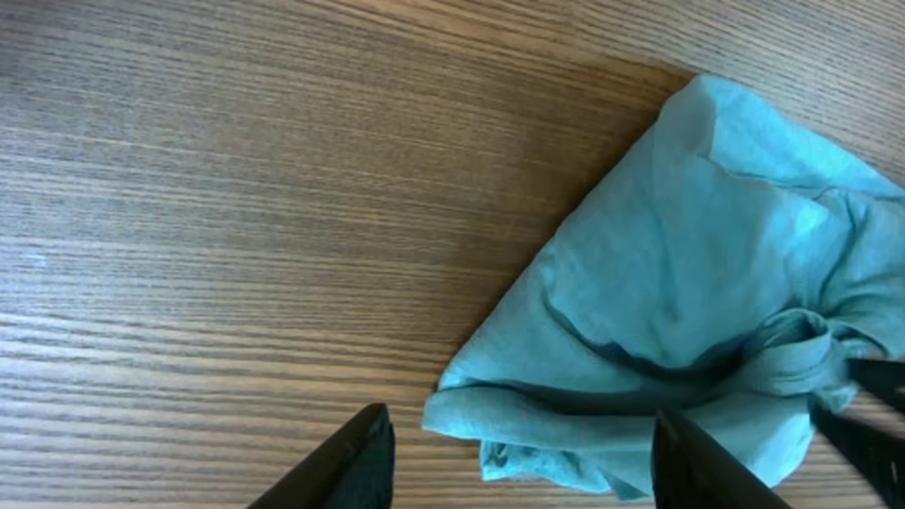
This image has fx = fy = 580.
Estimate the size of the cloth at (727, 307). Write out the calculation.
True size ≈ 20.5 cm
Endpoints: (574, 486), (856, 157)
Size in pixels = √((856 - 574)² + (486 - 157)²) = 433 px
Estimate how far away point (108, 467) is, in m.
0.22
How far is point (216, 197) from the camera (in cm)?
19.6
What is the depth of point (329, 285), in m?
0.22
